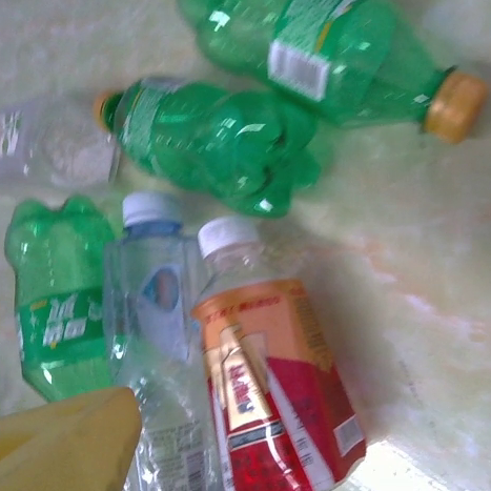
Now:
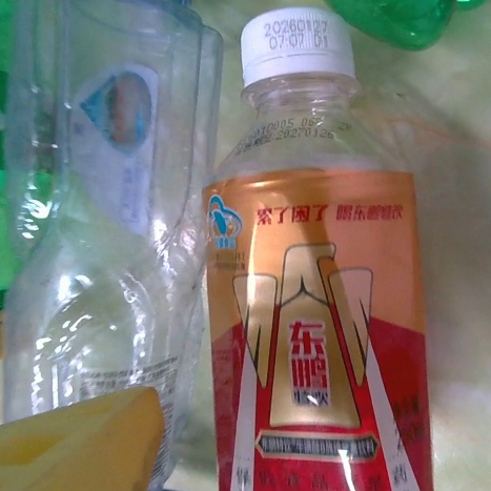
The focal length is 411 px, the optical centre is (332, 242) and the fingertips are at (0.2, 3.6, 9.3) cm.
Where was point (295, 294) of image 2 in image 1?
[228, 353]
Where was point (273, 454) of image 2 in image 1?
[236, 447]
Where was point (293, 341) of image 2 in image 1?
[231, 378]
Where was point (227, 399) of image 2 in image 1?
[212, 423]
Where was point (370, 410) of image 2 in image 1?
[275, 406]
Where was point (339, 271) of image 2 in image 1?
[246, 335]
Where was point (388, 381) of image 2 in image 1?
[287, 390]
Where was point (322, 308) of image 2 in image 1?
[241, 357]
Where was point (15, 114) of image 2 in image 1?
[105, 306]
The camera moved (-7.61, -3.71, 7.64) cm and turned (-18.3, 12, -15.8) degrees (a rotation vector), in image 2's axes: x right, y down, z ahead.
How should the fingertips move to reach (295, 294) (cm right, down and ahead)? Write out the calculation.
Same point in image 1: (228, 353)
Lens distortion: small
Without the rotation = (228, 353) rotated by (18.3, -12, 15.8) degrees = (124, 177)
Parallax in x = 124 − 295 = -171 px
Pixels from centre = 124 − 332 = -208 px
Depth = (focal length × move right − pixels from centre × move ahead) ÷ parallax = (411 × (-7.61) − (-208) × 7.64) ÷ (-171) = (-3127.71 − (-1589.12)) ÷ (-171) = -1538.59 ÷ (-171) = 9.0 cm
Right of the camera = (x − centre x) × depth ÷ focal length = (295 − 332) × 9.0 ÷ 411 = -0.8 cm
Down from the camera = (y − centre y) × depth ÷ focal length = (294 − 242) × 9.0 ÷ 411 = 1.1 cm
From the fingertips = (right, down, depth) − fingertips = (-0.8, 1.1, 9.0) − (0.2, 3.6, 9.3) = (-1.0, -2.5, -0.3) cm
Between the fingers? no
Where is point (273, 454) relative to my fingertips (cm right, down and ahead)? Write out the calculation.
Same point in image 1: (236, 447)
Lens distortion: small
Without the rotation = (236, 447) rotated by (18.3, -12, 15.8) degrees = (118, 268)
Parallax in y = 268 − 454 = -186 px
Pixels from centre = 268 − 242 = 26 px
Depth = (focal length × move down − pixels from centre × move ahead) ÷ parallax = (411 × (-3.71) − 26 × 7.64) ÷ (-186) = (-1524.81 − 198.64) ÷ (-186) = -1723.45 ÷ (-186) = 9.3 cm
Right of the camera = (x − centre x) × depth ÷ focal length = (273 − 332) × 9.3 ÷ 411 = -1.3 cm
Down from the camera = (y − centre y) × depth ÷ focal length = (454 − 242) × 9.3 ÷ 411 = 4.8 cm
From the fingertips = (right, down, depth) − fingertips = (-1.3, 4.8, 9.3) − (0.2, 3.6, 9.3) = (-1.5, 1.2, 0.0) cm
Between the fingers? maybe
